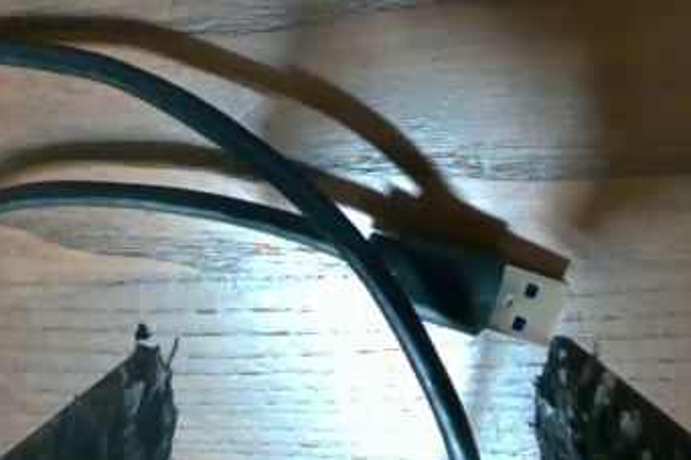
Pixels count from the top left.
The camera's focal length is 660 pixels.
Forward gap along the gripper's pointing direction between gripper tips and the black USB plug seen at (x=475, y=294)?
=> Counting only the direction the gripper points, the black USB plug seen at (x=475, y=294) is ahead of the jaw tips by 22mm.
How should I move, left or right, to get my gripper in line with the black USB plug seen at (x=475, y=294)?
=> In this image, the black USB plug seen at (x=475, y=294) sits on the gripper's right.
